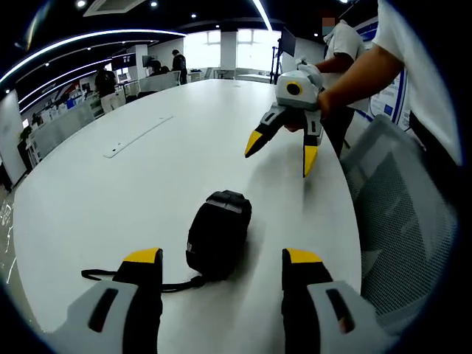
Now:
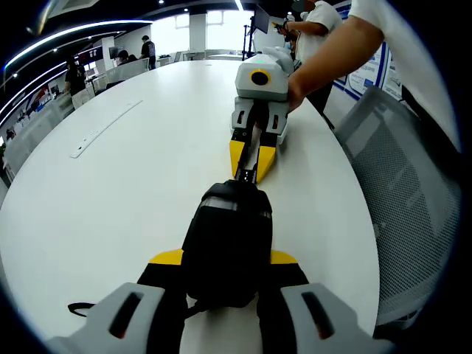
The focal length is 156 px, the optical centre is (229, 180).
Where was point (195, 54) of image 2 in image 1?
[225, 72]
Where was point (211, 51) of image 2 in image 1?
[241, 70]
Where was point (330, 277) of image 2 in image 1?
hidden
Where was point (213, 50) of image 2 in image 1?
[243, 69]
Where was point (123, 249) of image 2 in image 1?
[147, 233]
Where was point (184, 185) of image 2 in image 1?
[203, 192]
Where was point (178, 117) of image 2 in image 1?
[205, 137]
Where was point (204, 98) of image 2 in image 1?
[229, 121]
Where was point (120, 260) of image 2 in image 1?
[143, 241]
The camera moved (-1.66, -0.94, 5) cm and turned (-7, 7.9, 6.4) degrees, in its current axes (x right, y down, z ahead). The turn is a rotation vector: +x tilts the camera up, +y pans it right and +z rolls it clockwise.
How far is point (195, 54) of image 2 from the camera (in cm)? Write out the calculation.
Same point in image 1: (225, 72)
Lens distortion: too large to triangulate
Depth by eye ≈ 389.6 cm
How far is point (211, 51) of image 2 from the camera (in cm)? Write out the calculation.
Same point in image 1: (241, 70)
Lens distortion: too large to triangulate
Depth by eye ≈ 381.0 cm
